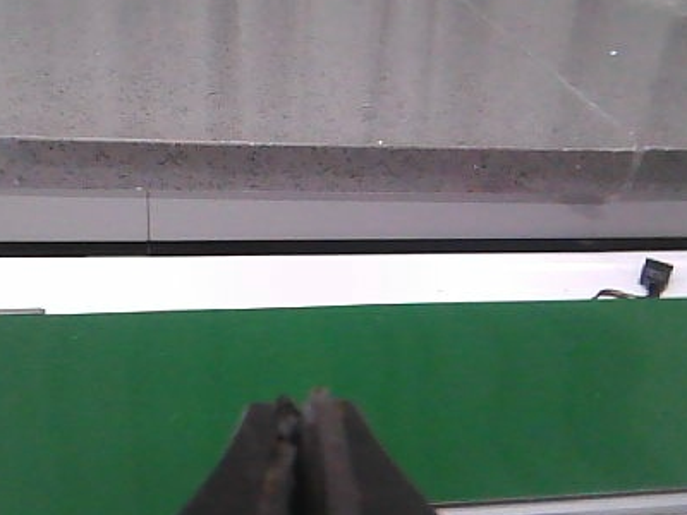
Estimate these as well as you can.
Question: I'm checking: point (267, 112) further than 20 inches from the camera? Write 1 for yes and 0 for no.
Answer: 1

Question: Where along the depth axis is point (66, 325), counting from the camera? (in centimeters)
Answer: 43.7 centimeters

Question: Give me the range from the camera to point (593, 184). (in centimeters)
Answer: 67.5 centimeters

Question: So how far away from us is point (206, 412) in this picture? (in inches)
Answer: 15.4 inches

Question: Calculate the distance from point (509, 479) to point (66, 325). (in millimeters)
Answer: 235 millimeters

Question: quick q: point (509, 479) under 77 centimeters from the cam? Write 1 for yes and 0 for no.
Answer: 1

